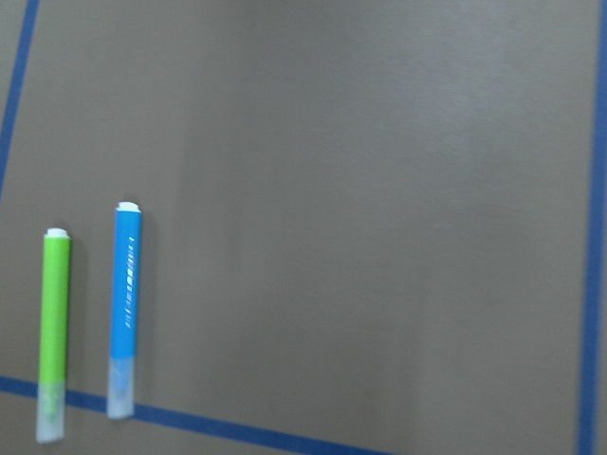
**Question:** The point at <530, 232>: more than 61 cm from the lens or not? Answer yes or no.
**Answer:** No.

**Question:** Estimate depth: the point at <491, 194>. (Unit: centimeters)
**Answer:** 27.0

**Question:** What's the as-the-crow-flies distance from the point at <154, 201> to the point at <395, 100>? (Unit: centimeters)
**Answer:** 17.4

**Question:** Checking: how far is the point at <395, 100> from my camera right now? (Unit: centimeters)
**Answer:** 28.5

**Question:** What's the distance to the point at <586, 17> from the camera position? (Unit: centimeters)
**Answer:** 27.5

